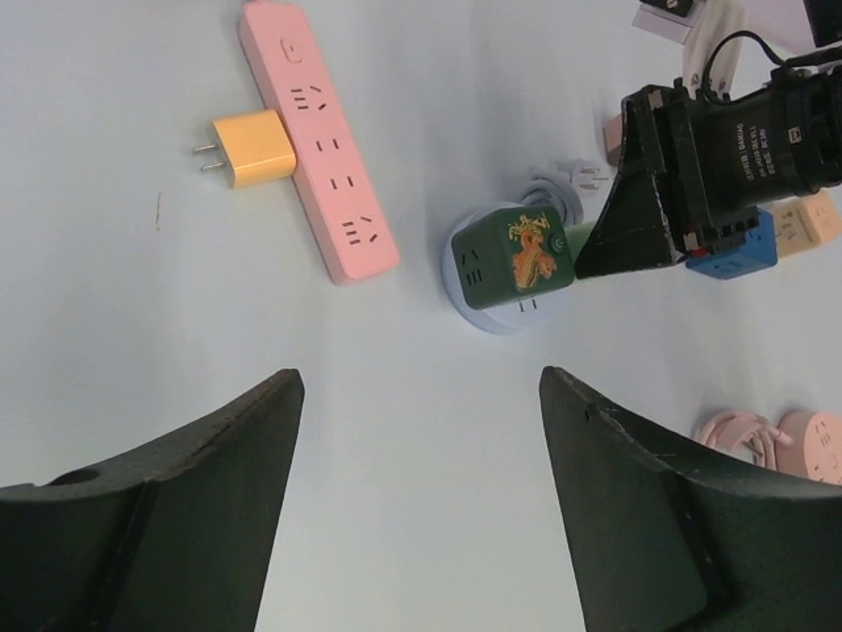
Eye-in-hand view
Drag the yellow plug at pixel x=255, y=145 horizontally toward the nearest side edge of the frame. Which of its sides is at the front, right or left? left
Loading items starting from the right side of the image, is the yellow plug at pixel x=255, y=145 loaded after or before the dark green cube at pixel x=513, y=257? after
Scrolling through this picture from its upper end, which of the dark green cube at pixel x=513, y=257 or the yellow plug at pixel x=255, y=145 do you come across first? the yellow plug
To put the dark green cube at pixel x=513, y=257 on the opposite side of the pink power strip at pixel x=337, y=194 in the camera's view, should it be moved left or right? left
